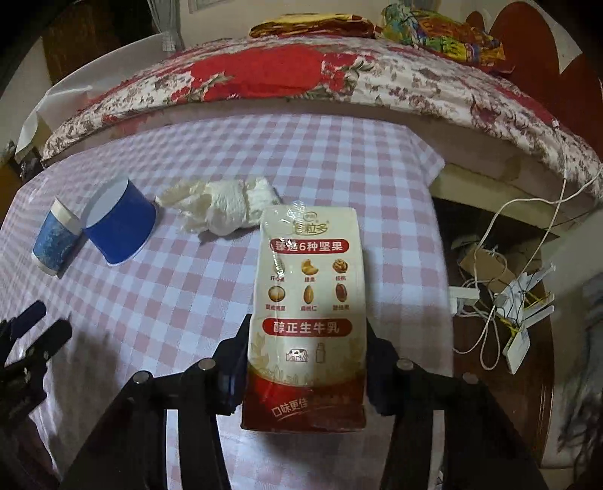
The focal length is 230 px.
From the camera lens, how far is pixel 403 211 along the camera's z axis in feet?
0.605

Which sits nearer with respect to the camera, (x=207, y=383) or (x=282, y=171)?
(x=207, y=383)

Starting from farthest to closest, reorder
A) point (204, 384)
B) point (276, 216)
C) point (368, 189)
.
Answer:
1. point (368, 189)
2. point (276, 216)
3. point (204, 384)

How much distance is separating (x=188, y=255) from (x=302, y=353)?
13.5 cm

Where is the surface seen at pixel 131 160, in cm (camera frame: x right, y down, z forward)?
(-28.3, -16.3, 27.4)

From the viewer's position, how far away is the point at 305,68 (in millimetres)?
264

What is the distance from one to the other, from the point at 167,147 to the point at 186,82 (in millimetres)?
154

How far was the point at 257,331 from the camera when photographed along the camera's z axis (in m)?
0.092

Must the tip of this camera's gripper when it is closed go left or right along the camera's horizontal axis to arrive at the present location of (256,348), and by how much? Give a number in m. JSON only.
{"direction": "left", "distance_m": 0.021}

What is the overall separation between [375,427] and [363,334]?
0.071 meters

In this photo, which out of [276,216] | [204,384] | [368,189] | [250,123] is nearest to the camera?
[204,384]

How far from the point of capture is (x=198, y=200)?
0.480 feet

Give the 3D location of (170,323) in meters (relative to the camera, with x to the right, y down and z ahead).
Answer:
(-0.097, 0.046, 0.145)

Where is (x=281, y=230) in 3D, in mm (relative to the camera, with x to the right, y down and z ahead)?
(-11, -14, 111)

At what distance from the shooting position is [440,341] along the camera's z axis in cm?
12.7

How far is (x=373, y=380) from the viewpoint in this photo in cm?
7.3

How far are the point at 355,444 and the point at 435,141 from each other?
0.414m

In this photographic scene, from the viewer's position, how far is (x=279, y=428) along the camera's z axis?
0.072 meters

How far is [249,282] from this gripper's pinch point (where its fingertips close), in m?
0.054

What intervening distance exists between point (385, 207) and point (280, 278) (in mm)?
130

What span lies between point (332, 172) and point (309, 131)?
91 mm

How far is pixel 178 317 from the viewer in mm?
147

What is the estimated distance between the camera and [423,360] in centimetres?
12.2

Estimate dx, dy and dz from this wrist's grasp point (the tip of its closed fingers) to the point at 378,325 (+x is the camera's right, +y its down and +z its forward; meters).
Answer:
(0.046, 0.005, 0.008)

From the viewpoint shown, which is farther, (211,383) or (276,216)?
(276,216)

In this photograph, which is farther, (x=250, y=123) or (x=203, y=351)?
(x=250, y=123)

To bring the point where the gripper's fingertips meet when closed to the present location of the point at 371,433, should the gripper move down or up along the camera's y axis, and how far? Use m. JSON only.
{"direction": "down", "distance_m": 0.064}
